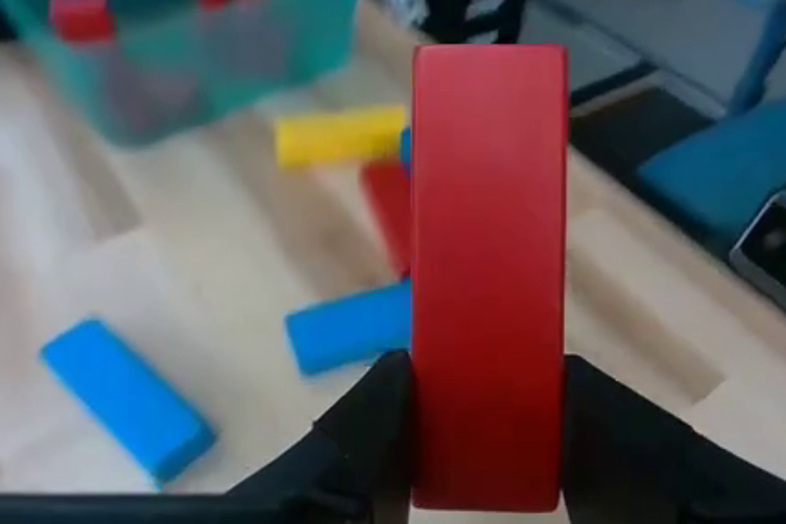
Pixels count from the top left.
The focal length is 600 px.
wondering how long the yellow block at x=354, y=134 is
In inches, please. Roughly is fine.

3

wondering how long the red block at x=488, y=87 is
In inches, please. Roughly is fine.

3

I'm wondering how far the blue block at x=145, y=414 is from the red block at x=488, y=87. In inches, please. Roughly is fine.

7

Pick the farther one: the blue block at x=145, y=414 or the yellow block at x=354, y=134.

yellow block

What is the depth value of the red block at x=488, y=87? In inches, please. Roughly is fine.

4

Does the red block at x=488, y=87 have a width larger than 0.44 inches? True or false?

true

